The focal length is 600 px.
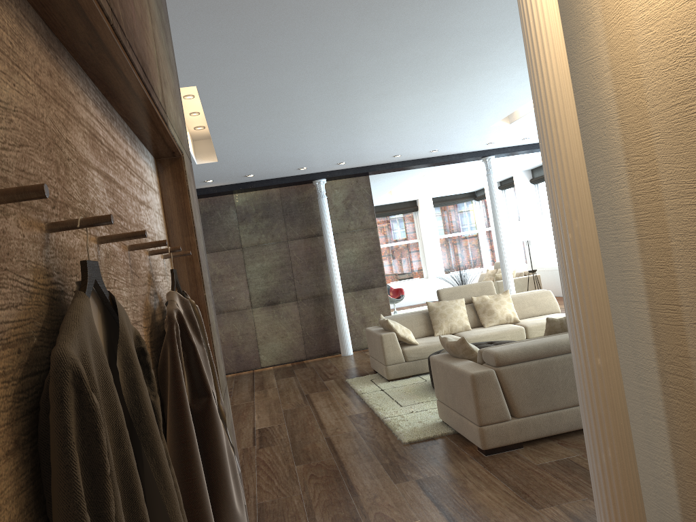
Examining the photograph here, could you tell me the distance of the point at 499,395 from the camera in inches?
165

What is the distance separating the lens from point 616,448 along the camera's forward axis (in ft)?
7.84

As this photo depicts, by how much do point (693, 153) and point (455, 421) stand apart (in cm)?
304

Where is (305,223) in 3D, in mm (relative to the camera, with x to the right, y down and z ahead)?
(-709, -618, 10058)

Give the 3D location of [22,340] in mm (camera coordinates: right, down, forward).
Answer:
(-404, 98, 748)

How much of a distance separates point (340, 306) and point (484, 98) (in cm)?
444

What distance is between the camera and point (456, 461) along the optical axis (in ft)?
13.7

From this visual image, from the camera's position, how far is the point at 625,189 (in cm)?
254

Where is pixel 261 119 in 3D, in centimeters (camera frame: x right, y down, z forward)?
(-84, -138, 587)

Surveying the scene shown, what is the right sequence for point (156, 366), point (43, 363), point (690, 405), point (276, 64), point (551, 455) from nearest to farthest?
point (43, 363) → point (156, 366) → point (690, 405) → point (551, 455) → point (276, 64)

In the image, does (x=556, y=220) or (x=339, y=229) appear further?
(x=339, y=229)

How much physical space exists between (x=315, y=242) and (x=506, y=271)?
3273 mm

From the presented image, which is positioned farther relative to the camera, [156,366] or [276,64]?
[276,64]

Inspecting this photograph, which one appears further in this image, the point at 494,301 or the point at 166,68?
the point at 494,301

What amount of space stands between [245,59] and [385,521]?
3.13 m

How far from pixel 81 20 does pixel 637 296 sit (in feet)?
7.70

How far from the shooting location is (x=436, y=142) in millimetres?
8680

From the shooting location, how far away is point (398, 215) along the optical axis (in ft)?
58.0

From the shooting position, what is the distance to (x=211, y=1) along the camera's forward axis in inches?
129

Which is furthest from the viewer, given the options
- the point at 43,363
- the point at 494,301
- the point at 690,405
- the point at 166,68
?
the point at 494,301

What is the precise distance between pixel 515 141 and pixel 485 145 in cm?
51

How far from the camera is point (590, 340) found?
240cm

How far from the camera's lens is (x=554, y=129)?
2417 millimetres
